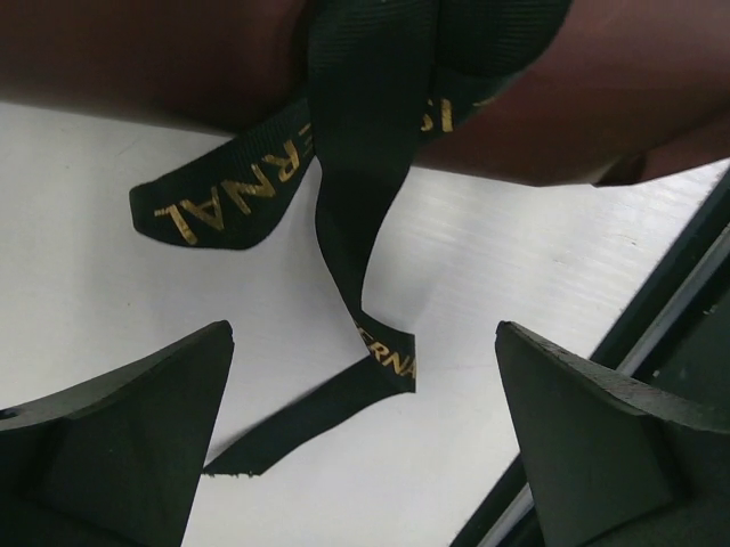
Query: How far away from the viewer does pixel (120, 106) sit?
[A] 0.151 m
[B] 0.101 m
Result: [B] 0.101 m
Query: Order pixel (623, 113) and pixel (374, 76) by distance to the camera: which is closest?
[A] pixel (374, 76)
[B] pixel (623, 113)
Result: [A] pixel (374, 76)
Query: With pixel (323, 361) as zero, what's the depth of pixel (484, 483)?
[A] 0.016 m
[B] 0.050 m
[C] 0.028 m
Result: [B] 0.050 m
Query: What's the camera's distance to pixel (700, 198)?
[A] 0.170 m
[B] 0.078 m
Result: [A] 0.170 m
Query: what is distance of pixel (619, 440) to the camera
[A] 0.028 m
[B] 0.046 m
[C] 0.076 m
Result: [C] 0.076 m
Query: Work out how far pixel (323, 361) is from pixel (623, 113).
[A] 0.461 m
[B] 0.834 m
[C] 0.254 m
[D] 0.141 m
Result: [D] 0.141 m
